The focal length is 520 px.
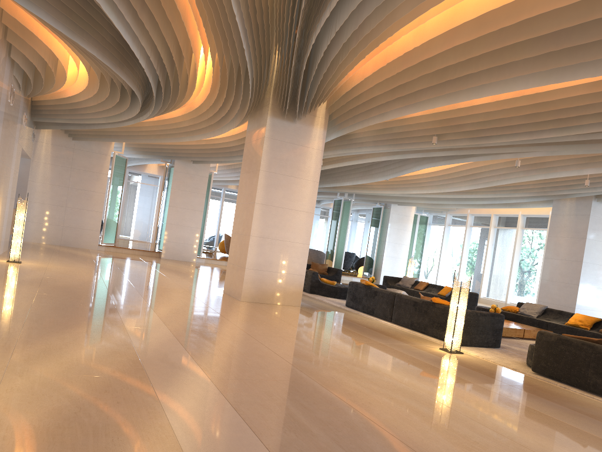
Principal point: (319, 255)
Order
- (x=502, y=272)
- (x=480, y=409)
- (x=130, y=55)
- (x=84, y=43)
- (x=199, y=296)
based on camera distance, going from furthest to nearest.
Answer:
(x=502, y=272) → (x=199, y=296) → (x=130, y=55) → (x=84, y=43) → (x=480, y=409)

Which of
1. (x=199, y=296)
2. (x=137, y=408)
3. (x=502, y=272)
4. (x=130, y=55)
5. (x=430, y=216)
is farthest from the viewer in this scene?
(x=430, y=216)

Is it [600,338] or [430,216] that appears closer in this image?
[600,338]

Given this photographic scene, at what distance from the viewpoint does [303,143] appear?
10136 mm

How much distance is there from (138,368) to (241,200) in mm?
6514

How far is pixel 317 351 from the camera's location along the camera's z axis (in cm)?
625

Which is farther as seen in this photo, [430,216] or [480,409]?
[430,216]

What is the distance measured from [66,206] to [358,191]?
33.6 ft

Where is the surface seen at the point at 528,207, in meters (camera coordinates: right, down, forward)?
(6.86, -1.59, 17.06)

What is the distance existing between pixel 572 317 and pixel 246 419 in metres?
10.3

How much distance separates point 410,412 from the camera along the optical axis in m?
4.30

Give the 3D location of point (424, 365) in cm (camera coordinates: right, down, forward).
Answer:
(128, 133, 633)

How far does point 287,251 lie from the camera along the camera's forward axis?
10176 millimetres

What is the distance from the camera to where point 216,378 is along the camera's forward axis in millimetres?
4437

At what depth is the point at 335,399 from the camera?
436 centimetres

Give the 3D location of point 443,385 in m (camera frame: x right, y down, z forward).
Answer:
(1.30, 1.35, 5.43)

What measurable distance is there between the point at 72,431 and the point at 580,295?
1378 centimetres

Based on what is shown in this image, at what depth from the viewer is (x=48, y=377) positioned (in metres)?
3.82

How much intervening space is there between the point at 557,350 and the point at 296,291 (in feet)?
16.9

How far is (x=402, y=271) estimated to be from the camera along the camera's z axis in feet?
75.3

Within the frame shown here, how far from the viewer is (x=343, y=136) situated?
12021 millimetres

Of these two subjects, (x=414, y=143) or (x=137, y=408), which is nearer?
(x=137, y=408)

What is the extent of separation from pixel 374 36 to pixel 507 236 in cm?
1510
